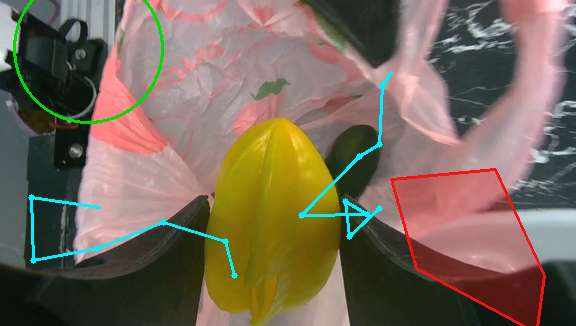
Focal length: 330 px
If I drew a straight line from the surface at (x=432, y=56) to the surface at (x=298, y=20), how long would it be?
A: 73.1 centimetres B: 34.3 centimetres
B
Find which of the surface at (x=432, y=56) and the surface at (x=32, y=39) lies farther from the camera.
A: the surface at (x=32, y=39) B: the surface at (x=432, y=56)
B
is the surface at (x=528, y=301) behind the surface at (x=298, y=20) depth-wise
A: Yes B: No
B
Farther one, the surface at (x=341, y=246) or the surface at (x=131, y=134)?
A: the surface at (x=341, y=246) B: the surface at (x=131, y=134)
B
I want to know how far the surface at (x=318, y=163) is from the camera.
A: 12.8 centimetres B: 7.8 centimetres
A
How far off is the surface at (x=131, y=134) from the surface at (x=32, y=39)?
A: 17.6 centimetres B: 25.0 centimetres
B
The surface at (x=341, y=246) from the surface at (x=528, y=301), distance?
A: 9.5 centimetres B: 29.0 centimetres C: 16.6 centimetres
A
